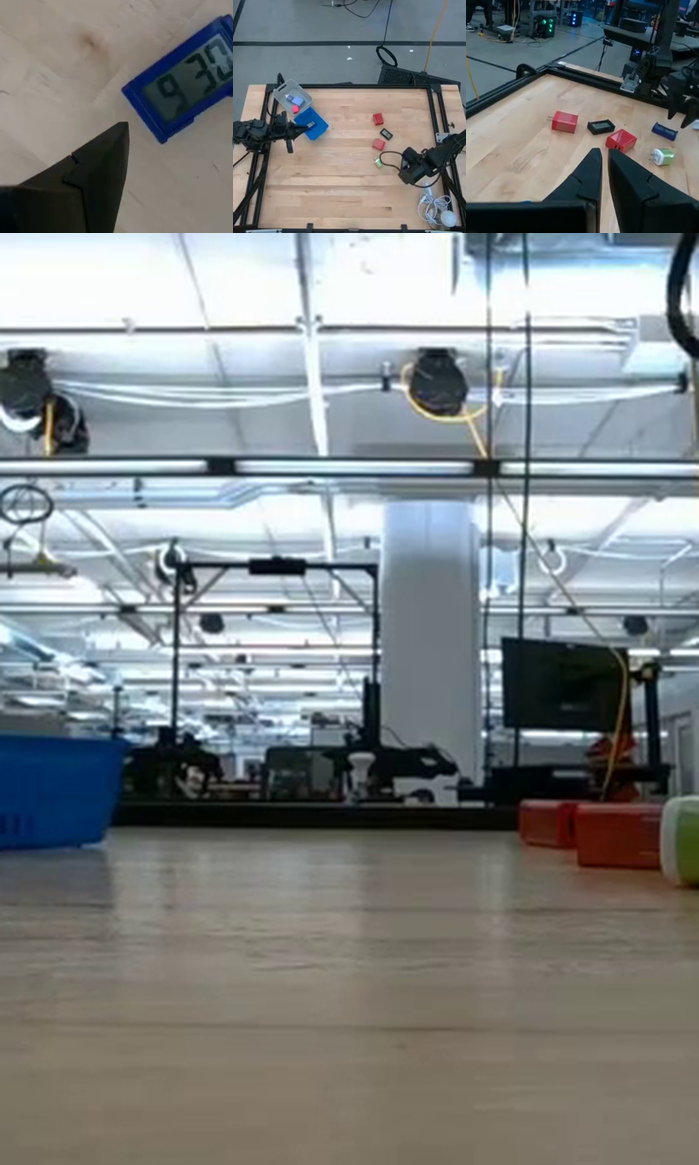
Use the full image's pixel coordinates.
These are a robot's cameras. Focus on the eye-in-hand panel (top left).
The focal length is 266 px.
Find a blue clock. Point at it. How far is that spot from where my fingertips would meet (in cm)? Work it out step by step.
Where the fingertips would meet: pixel (181, 131), depth ≈ 10.9 cm
Blue clock: pixel (195, 89), depth ≈ 14.1 cm
Forward = object depth − fingertip depth = 14.1 − 10.9 = 3.2 cm
Right of the fingertips ≈ 1.1 cm
Down from the fingertips ≈ -1.6 cm
Total distance = √(forward² + right² + down²) = √(3.2² + 1.1² + (-1.6)²) = 3.7 cm
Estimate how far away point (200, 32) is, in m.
0.136
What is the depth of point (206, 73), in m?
0.139
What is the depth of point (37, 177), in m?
0.061
